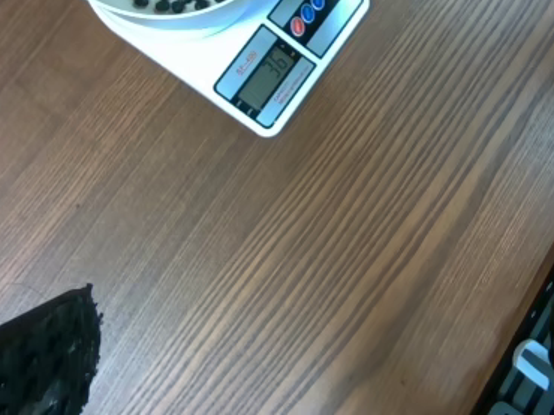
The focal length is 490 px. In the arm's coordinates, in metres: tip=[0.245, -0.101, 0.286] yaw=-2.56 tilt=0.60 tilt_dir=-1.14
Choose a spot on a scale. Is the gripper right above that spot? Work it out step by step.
Scale: at (255, 65)
Going straight down, the gripper lands at: (293, 240)
Error right in the picture ~ -0.035 m
Error up in the picture ~ 0.137 m
Picture right, in the arm's axes = (cos(yaw), sin(yaw)) = (cos(-2.56), sin(-2.56)) = (-0.836, -0.549)
Picture up, in the arm's axes = (-sin(yaw), cos(yaw)) = (0.549, -0.836)
Move = error right * picture right + error up * picture up = -0.035 * (-0.836, -0.549) + 0.137 * (0.549, -0.836) = (0.104, -0.095) m
Goal = tip + move = (0.245, -0.101) + (0.104, -0.095) = (0.349, -0.196) m
Length of the move = sqrt(0.104**2 + (-0.095)**2) = 0.141 m
Lined up (within 0.02 m)? 0.141 >= 0.02, so no
